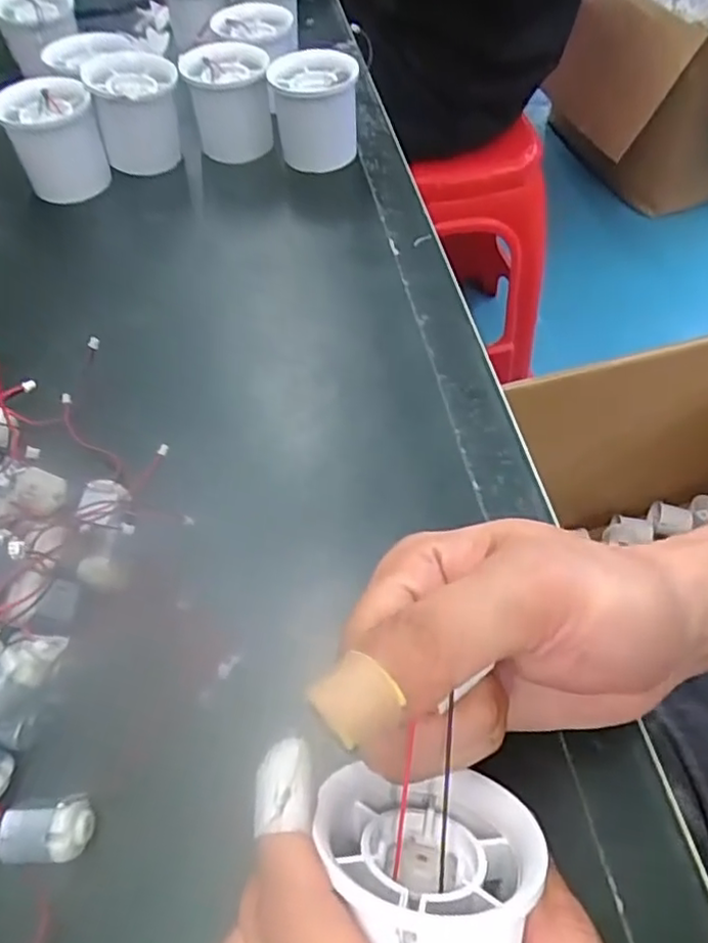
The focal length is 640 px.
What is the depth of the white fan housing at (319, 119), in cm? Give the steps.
Edge pixels: (312, 48), (312, 174)
Real span ~ 8.2 cm
Span in pixels = 174 - 48 = 126 px
Distance = focal length * real span / span in pixels = 640 * 8.2 / 126 = 41.7 cm
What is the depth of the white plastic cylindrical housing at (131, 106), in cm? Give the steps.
Edge pixels: (133, 50), (133, 176)
Real span ~ 8.2 cm
Span in pixels = 176 - 50 = 126 px
Distance = focal length * real span / span in pixels = 640 * 8.2 / 126 = 41.7 cm
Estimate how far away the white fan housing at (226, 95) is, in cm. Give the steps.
Edge pixels: (225, 41), (225, 164)
Real span ~ 8.2 cm
Span in pixels = 164 - 41 = 123 px
Distance = focal length * real span / span in pixels = 640 * 8.2 / 123 = 42.7 cm
